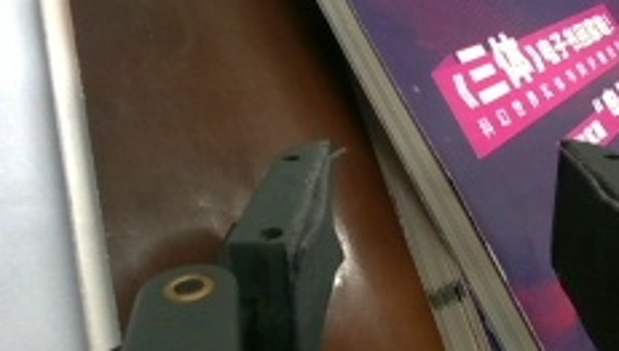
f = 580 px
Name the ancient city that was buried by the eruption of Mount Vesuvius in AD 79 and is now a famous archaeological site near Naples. The city was Pompeii.
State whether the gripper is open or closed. The gripper is open.
camera to the point at x=427, y=229 distance pls
I need it in inches. Digits only. 5.1
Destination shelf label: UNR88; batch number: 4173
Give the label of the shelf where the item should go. The destination shelf label is UNR88.
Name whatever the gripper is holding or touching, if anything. Nothing, as far as can be seen.
Is the point at pixel x=194, y=52 less than 7 inches out from the lens? yes
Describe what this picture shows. Two dark gripper fingers hover over a shiny brown surface, with a purple magazine or book with Chinese text on a pink banner at the right and a pale, light-edged object at the left.
the depth at the point at x=221, y=129? I need it in inches. Digits only. 4.8
Estimate how far from the lens the point at x=38, y=330 is. I need it in inches. Digits only. 3.8
